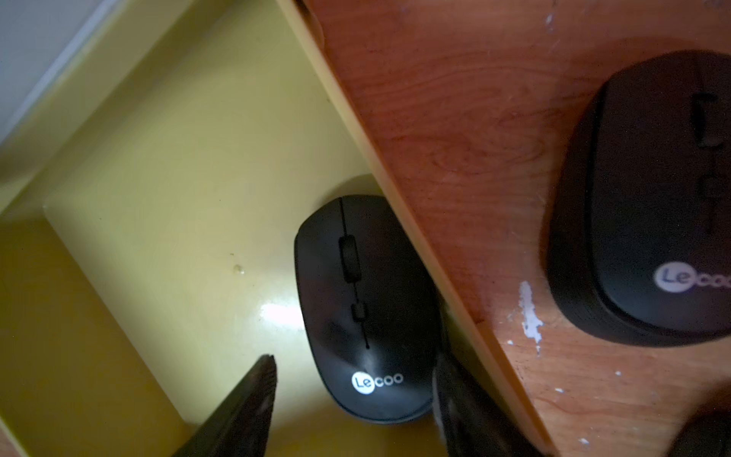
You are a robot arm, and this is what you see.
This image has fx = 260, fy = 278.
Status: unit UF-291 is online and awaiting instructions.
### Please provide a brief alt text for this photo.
A robotic gripper is positioned over an item in a yellow drawer beside a wood-grain surface.

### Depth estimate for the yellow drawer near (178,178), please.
0.138 meters, roughly.

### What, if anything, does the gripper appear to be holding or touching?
The gripper's fingers are on either side of the lower end of a black computer mouse, though it is not clear whether they are touching it.

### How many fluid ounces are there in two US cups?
There are 16 US fluid ounces in two US cups.

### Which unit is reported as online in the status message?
Unit UF-291

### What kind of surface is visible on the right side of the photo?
It is a reddish-brown surface with a wood-grain pattern and some pale worn marks.

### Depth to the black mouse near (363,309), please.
I'd estimate 0.099 meters.

